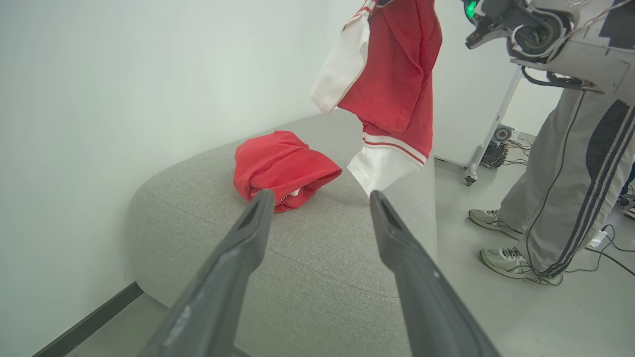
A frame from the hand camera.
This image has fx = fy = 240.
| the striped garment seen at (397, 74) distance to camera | 0.304 m |
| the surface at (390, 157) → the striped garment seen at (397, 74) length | 0.111 m |
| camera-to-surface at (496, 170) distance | 1.866 m |
